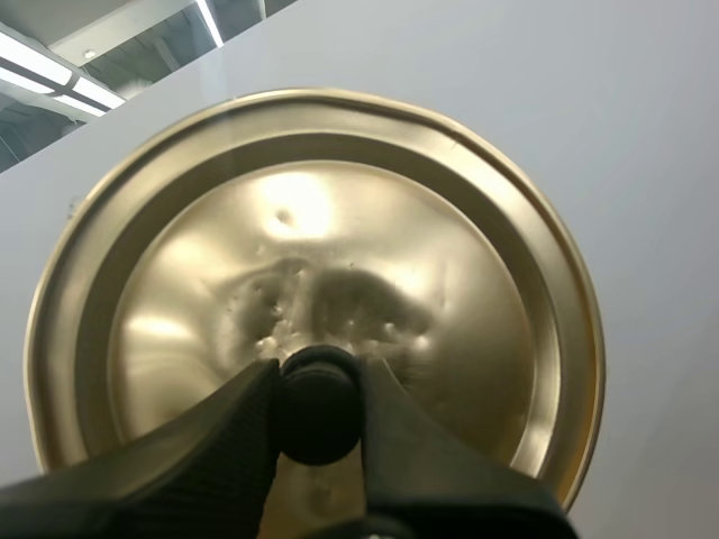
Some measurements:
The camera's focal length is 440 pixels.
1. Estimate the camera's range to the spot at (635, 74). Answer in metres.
0.398 meters.
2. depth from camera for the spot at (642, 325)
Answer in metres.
0.422 meters.
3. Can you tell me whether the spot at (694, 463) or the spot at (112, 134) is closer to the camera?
The spot at (112, 134).
